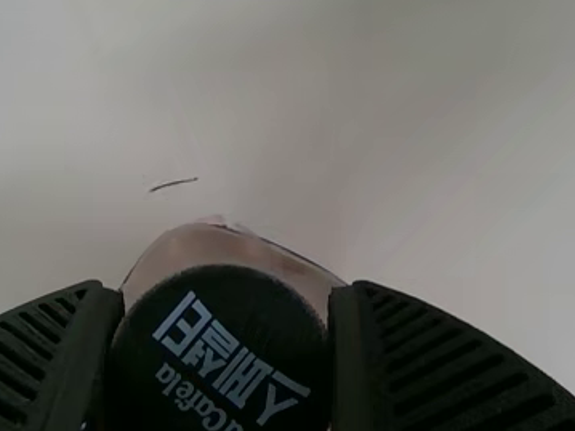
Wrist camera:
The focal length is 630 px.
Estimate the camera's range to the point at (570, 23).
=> 336 mm
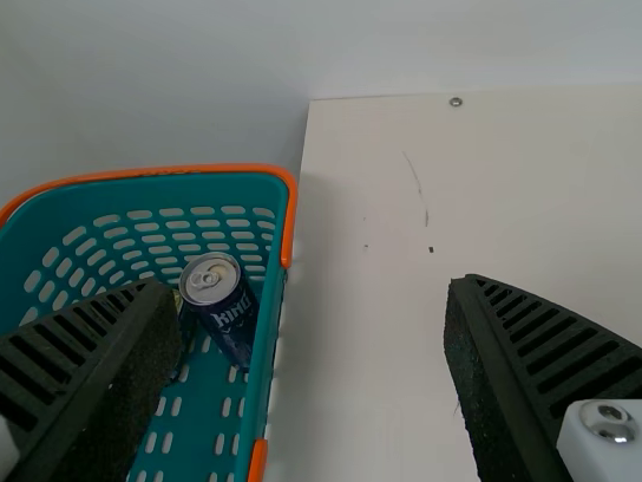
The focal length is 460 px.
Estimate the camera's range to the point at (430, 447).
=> 310 mm
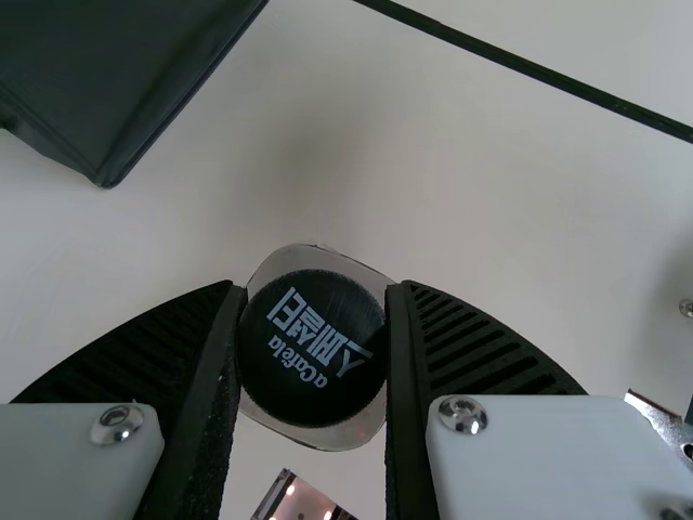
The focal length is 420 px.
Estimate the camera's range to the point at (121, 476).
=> 59 mm
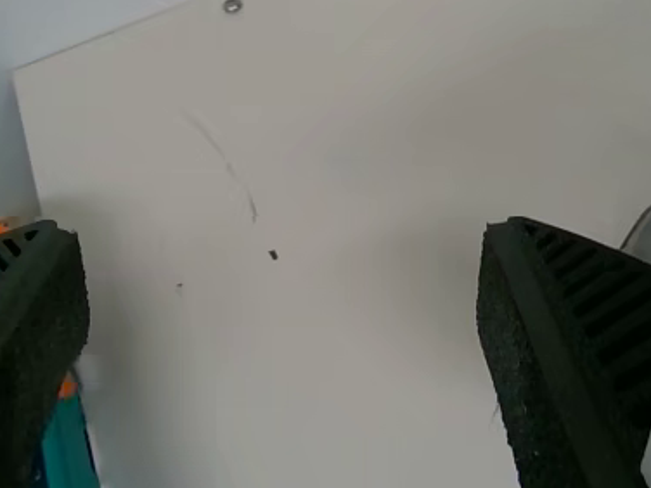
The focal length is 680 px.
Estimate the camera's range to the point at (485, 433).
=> 353 mm
